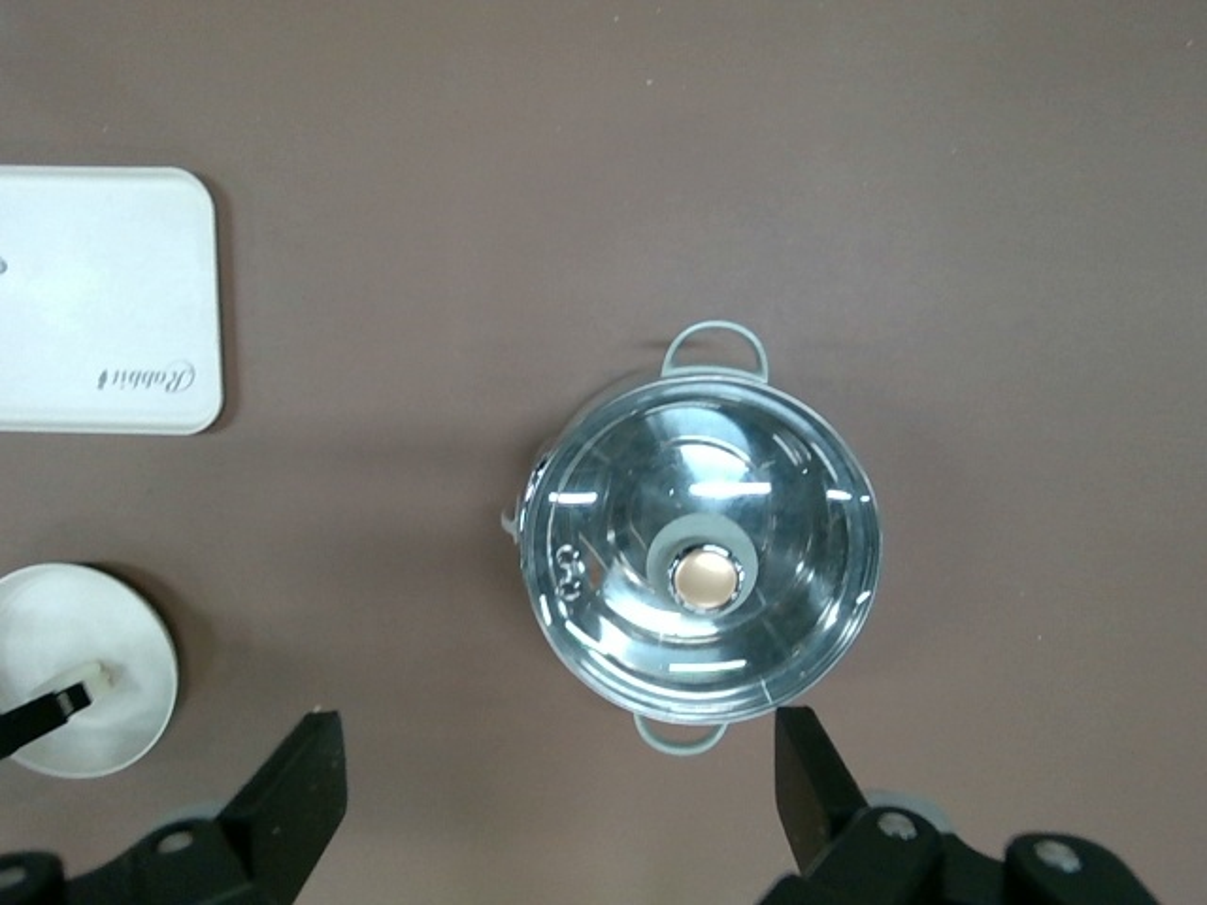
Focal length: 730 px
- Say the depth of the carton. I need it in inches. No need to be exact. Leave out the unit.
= Not in view
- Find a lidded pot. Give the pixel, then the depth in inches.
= <698, 566>, 17 inches
